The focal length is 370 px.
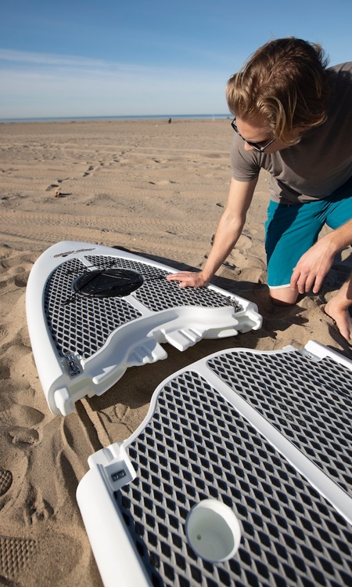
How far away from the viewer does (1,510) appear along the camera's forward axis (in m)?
1.07

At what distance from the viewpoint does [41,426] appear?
1327 mm

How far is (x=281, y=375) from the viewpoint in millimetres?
1272

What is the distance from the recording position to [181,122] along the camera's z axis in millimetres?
20219

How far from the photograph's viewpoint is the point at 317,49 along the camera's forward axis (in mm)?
1391

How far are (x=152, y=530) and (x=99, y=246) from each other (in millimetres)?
1773

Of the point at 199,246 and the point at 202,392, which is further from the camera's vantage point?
the point at 199,246

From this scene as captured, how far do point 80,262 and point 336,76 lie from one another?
1523mm

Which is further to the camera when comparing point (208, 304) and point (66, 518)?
point (208, 304)

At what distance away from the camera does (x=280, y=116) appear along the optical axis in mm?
1283

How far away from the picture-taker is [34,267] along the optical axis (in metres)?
2.02

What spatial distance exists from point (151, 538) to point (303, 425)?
1.69ft

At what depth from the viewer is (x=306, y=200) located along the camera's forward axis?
2.22 m

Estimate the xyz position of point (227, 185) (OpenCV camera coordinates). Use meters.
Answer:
(0.62, -1.31, 4.49)

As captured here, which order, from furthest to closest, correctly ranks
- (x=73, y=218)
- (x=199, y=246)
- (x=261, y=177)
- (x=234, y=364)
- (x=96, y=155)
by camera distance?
(x=96, y=155) → (x=261, y=177) → (x=73, y=218) → (x=199, y=246) → (x=234, y=364)

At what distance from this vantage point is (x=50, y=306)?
1646 millimetres

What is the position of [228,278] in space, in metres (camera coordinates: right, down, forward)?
(0.34, -0.10, 2.43)

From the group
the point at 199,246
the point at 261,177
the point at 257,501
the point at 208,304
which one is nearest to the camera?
the point at 257,501

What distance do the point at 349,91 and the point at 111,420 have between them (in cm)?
169

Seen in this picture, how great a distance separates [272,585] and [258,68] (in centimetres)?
148

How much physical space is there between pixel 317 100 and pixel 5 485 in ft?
5.51

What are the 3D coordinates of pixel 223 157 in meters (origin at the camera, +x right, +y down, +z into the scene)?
(0.81, -2.34, 6.35)

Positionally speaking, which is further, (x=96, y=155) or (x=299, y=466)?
(x=96, y=155)
